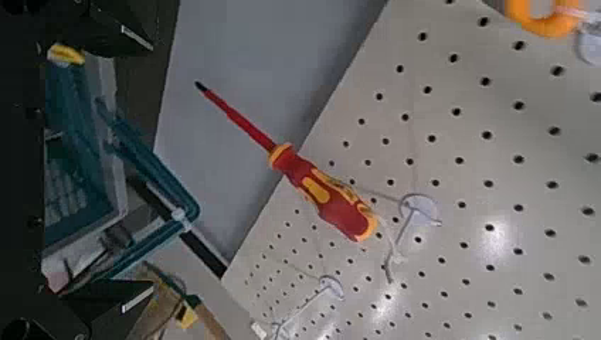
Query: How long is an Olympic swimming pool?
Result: 50 metres
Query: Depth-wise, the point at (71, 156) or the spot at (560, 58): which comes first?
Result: the spot at (560, 58)
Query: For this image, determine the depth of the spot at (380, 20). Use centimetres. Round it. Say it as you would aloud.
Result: twenty-five centimetres
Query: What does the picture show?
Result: A red and yellow screwdriver in front of a pale pegboard with hooks, with a teal frame-like object on the left and dark gripper parts at the left edge.
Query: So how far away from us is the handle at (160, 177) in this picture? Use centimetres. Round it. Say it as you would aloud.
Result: twenty-four centimetres
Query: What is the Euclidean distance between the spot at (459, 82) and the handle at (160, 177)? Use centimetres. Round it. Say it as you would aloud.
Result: twenty-four centimetres
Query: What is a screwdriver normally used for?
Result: It is used for tightening or loosening screws.
